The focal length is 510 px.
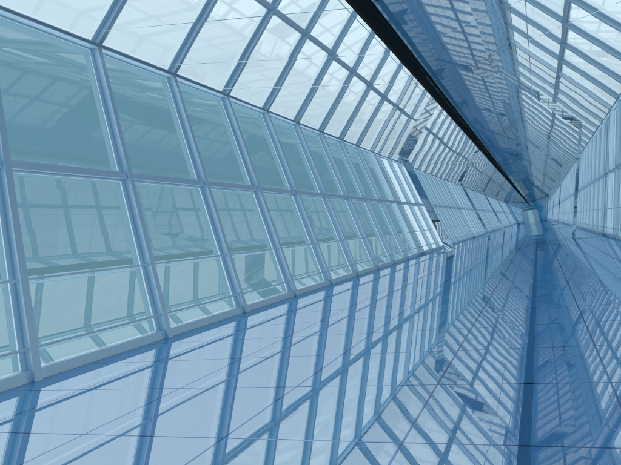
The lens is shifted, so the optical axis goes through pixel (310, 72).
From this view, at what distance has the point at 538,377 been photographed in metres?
3.23

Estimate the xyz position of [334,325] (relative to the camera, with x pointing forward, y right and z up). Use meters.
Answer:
(6.13, 0.29, -3.02)

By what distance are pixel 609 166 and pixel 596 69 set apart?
329 inches

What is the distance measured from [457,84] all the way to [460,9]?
3559 millimetres

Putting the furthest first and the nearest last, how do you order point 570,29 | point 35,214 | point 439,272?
point 35,214, point 439,272, point 570,29

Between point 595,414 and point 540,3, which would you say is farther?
point 540,3

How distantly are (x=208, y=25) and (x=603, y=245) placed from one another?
1295cm

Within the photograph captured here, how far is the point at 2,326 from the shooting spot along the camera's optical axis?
46087 mm

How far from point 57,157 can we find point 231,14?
4998 cm

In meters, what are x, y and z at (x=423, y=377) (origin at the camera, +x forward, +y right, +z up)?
(3.53, 0.78, -2.10)

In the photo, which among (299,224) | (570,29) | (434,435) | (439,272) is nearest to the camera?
(434,435)

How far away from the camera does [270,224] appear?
35.6 ft

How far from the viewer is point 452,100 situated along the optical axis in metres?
11.3

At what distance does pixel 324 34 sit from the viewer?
719 cm

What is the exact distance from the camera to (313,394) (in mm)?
3438

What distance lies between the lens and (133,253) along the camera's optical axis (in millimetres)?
43338

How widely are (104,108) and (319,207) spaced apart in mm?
26159

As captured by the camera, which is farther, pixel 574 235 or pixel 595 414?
pixel 574 235

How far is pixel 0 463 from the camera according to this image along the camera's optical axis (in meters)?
2.84

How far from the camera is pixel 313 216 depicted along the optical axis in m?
32.5

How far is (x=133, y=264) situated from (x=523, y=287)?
1648 inches

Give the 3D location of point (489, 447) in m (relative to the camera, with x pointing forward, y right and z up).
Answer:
(2.31, 0.81, -1.69)

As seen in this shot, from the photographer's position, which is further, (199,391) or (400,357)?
(400,357)
